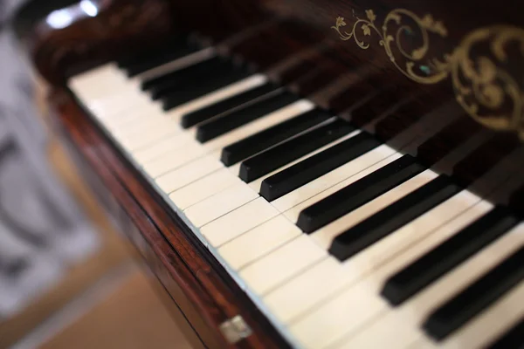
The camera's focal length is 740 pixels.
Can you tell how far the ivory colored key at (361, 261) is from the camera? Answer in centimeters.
Roughly 39.9 cm
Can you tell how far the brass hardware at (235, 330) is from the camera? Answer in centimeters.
Roughly 39.5 cm
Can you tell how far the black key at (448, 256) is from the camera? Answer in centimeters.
Roughly 38.9 cm
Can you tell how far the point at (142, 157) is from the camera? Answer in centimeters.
Roughly 50.8 cm
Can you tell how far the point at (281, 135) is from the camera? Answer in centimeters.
Roughly 49.9 cm
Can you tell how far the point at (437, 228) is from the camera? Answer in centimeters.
Roughly 40.9 cm
